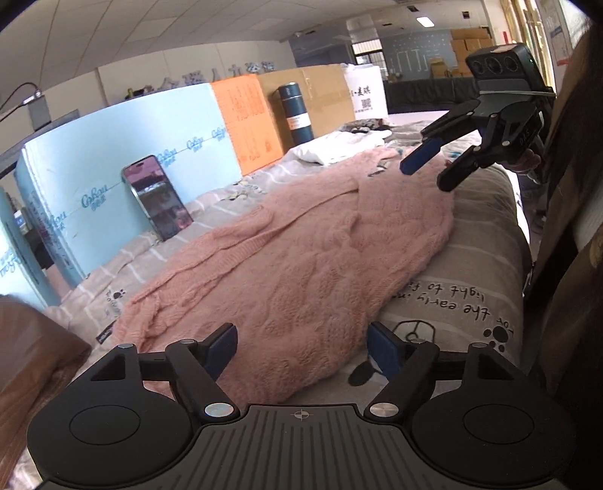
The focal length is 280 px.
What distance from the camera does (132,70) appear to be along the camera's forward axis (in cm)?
288.4

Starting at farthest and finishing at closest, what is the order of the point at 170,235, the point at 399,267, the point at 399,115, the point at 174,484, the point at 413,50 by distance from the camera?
the point at 413,50
the point at 399,115
the point at 170,235
the point at 399,267
the point at 174,484

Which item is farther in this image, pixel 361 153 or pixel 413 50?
pixel 413 50

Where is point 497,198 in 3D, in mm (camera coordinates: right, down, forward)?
(221, -70, 260)

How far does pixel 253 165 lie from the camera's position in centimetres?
75.4

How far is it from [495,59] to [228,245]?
14.10 inches

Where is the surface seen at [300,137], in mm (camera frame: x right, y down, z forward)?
(-8, -366, 785)

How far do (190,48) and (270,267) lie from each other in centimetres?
519.2

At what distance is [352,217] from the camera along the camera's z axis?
27.9cm

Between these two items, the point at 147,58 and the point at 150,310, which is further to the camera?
the point at 147,58

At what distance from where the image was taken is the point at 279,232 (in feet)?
1.053

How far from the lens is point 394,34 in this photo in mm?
4385

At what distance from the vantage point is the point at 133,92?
288.3 centimetres

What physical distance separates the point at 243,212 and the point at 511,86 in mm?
415

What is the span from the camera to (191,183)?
20.74 inches

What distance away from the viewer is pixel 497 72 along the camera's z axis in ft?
0.616

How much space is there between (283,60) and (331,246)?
6.596 metres

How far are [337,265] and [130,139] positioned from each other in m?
0.427

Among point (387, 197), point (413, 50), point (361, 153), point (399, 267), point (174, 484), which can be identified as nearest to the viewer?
point (174, 484)

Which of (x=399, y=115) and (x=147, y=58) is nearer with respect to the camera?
(x=399, y=115)

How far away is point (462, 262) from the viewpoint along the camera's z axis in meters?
0.194

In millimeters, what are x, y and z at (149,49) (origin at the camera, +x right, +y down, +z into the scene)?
(-2306, -3159, 2852)

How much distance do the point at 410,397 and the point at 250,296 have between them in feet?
0.588
